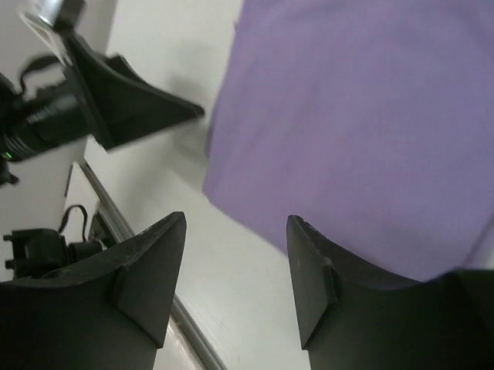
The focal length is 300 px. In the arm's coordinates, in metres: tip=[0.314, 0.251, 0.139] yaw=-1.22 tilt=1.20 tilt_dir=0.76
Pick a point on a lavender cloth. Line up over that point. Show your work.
Lavender cloth: at (353, 115)
Going straight down, the gripper lands at: (348, 226)
Error right in the picture ≈ 0.010 m
Error up in the picture ≈ 0.086 m
Picture right, in the arm's axes = (cos(yaw), sin(yaw)) = (cos(-1.22), sin(-1.22)) = (0.344, -0.939)
Picture up, in the arm's axes = (-sin(yaw), cos(yaw)) = (0.939, 0.344)
Move = error right × picture right + error up × picture up = 0.010 × (0.344, -0.939) + 0.086 × (0.939, 0.344) = (0.084, 0.020) m
Goal = tip + move = (0.314, 0.251) + (0.084, 0.020) = (0.398, 0.271) m
Distance to move = √(0.084² + 0.020²) = 0.086 m
Lined up before moving (within 0.02 m)? 0.086 ≥ 0.02, so no
